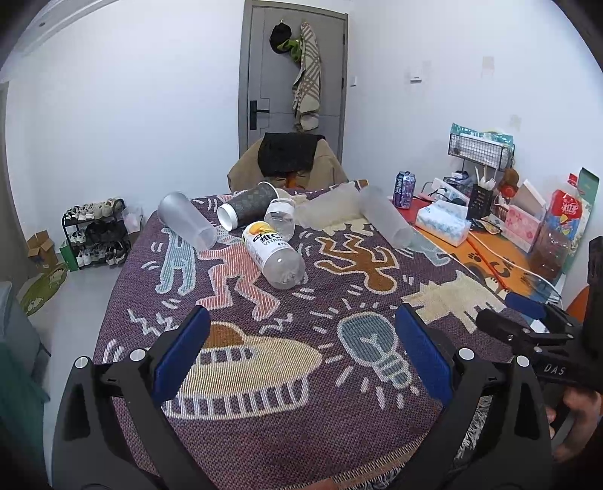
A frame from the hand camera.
What's the depth of the point at 274,438 in this frame? Roughly is fine. Say it as you would aloud.
Sixteen centimetres
What's the depth of the point at 276,418 in this frame? Roughly is fine. Say it as you would aloud.
Eighteen centimetres
What's the depth of the point at 385,225 in this frame? Roughly is fine. Say it as you would aloud.
Forty-eight centimetres
What's the depth of the point at 128,288 in this frame? Roughly is fine. Say it as you would aloud.
Thirty centimetres
What's the depth of the point at 452,199 in this frame? Roughly is fine. Say it as you would aloud.
Seventy-five centimetres
What's the depth of the point at 423,265 in this frame? Roughly is fine. Say it as you would aloud.
Forty-two centimetres
